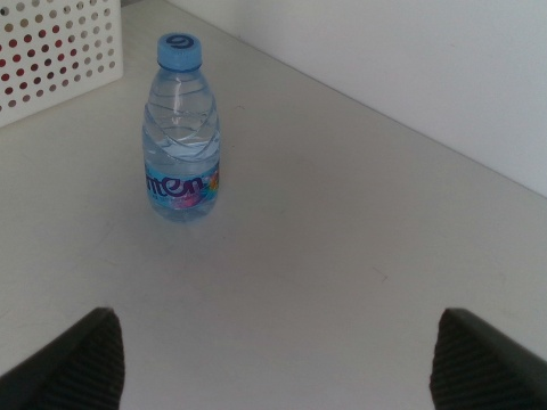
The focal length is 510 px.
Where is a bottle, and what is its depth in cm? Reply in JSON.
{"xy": [184, 129], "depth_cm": 40.3}
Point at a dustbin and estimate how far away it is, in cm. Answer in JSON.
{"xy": [32, 63], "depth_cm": 52.3}
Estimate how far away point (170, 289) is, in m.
0.42
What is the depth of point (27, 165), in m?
0.51
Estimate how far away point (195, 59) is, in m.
0.38
